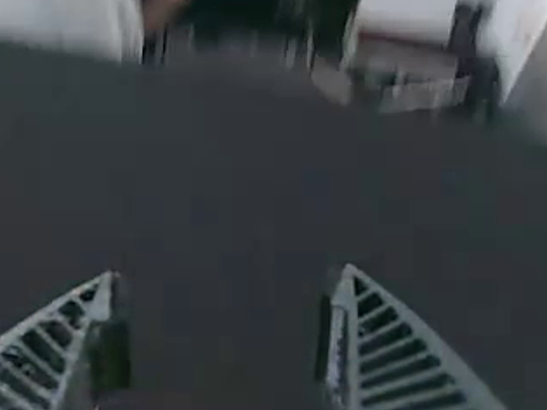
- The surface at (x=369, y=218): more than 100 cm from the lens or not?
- No
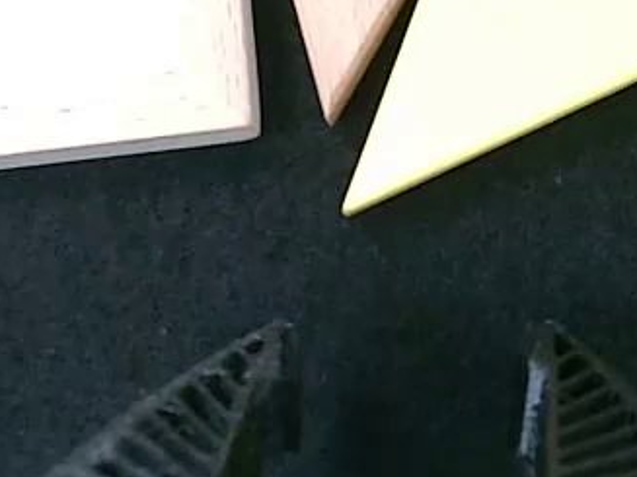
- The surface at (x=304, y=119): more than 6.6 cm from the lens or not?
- Yes
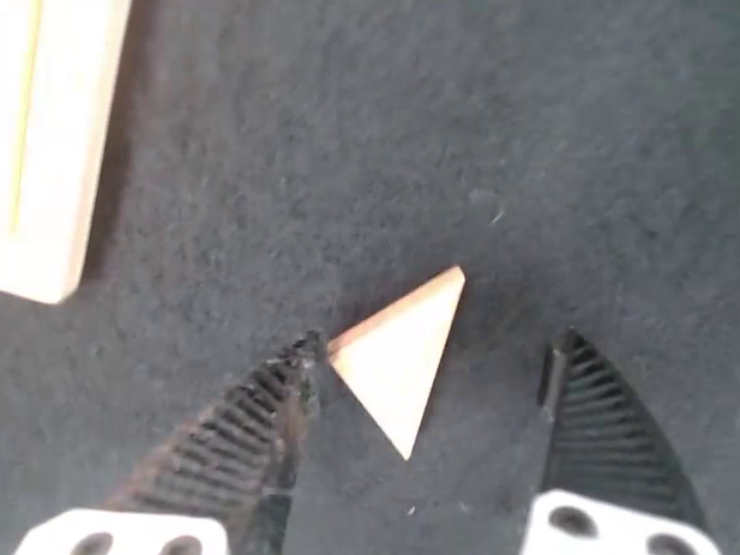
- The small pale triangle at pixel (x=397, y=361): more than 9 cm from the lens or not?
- Yes
